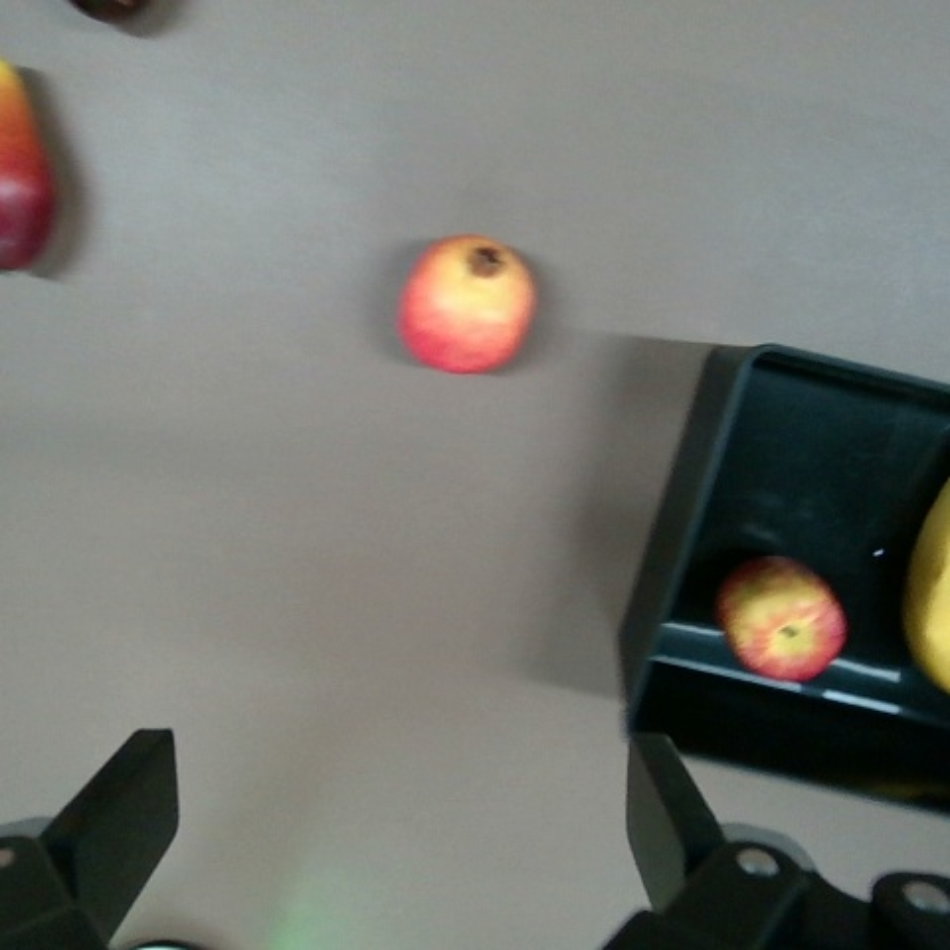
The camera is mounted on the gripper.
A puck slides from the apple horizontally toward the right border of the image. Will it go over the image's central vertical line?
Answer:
no
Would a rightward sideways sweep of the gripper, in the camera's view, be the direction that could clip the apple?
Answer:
yes
